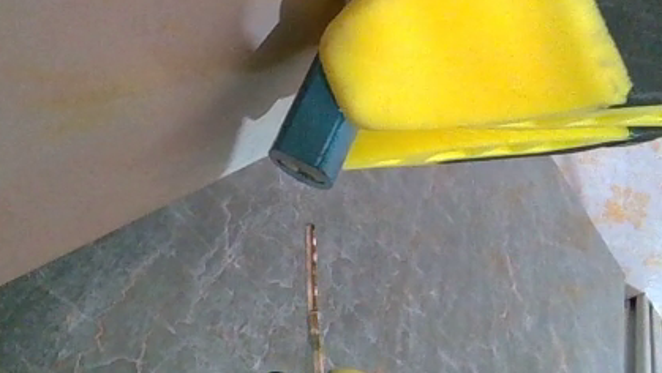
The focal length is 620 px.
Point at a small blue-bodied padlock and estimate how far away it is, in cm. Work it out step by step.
Location: (312, 133)
Endpoints: (290, 111), (350, 141)
Apparent size = sqrt((350 - 290)**2 + (141 - 111)**2) = 67 px
Actual size ~ 1.0 cm
Distance = focal length * actual size / apparent size = 620 * 1.0 / 67 = 9.3 cm
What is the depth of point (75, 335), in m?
0.17
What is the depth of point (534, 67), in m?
0.08
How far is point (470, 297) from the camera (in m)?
0.37
